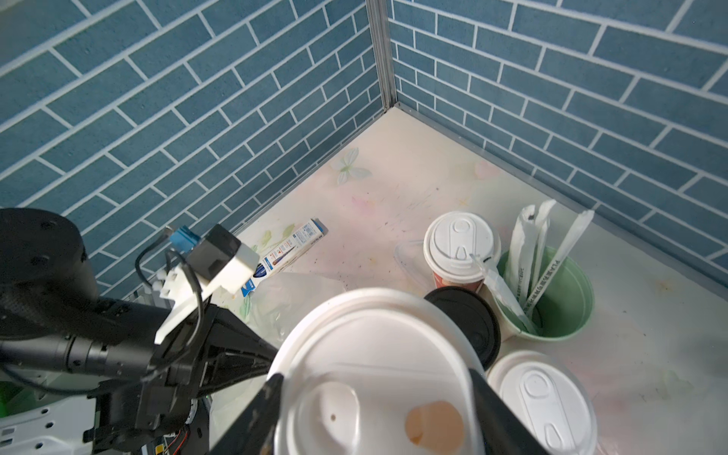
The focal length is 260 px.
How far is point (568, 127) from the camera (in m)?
0.44
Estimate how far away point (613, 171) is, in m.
0.43
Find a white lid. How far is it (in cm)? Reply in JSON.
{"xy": [458, 236], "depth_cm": 31.0}
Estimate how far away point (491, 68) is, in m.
0.47
